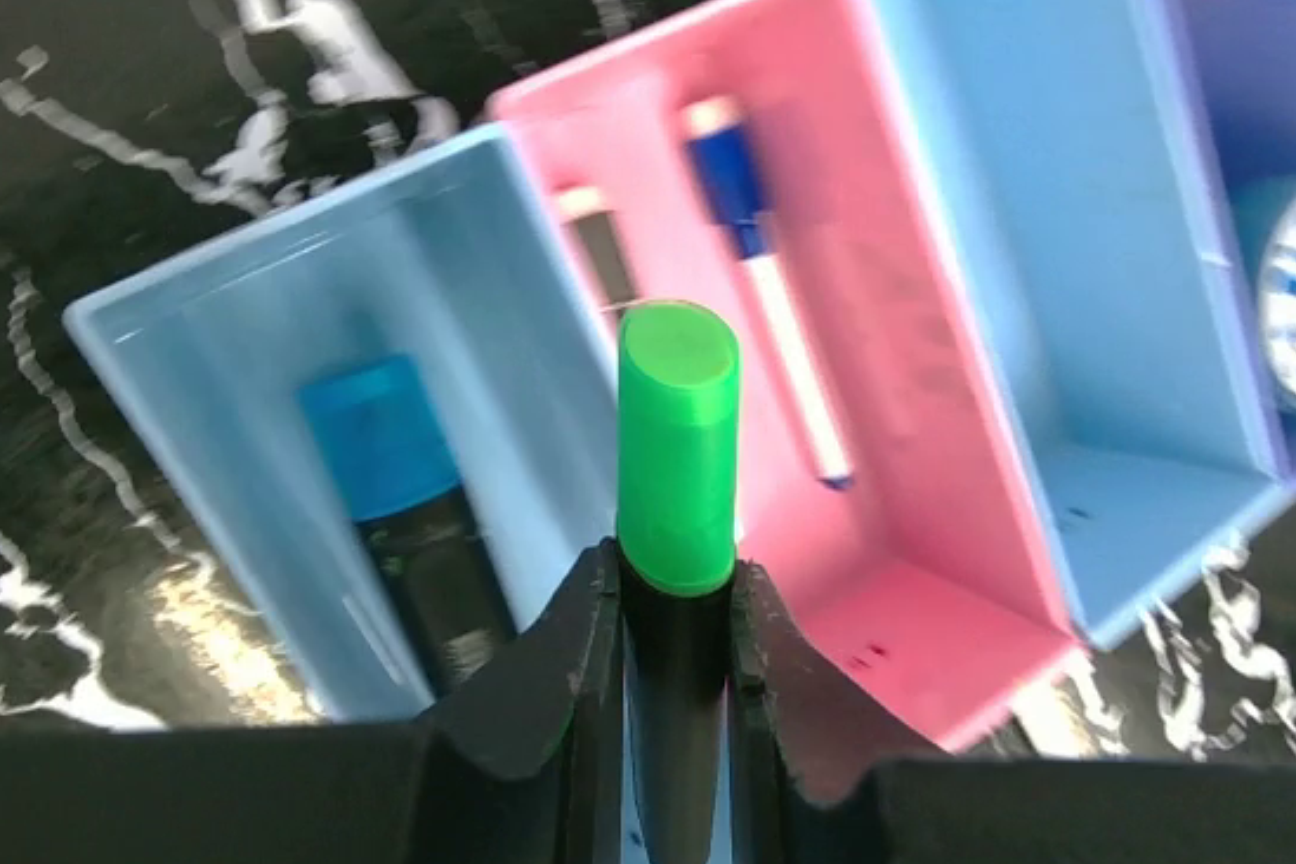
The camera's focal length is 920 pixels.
### In the real world, how wide is the blue cap located at (369,416)?
0.025 m

### Need to know the nearer one: the blue cap located at (369,416) or the pink bin.
a. the blue cap b. the pink bin
a. the blue cap

